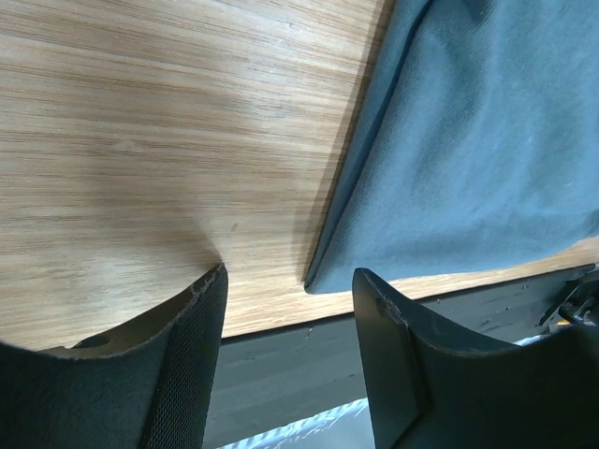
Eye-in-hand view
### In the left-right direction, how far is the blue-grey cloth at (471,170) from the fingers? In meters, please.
0.083 right

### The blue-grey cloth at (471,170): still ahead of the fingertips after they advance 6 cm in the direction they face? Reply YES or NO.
NO.

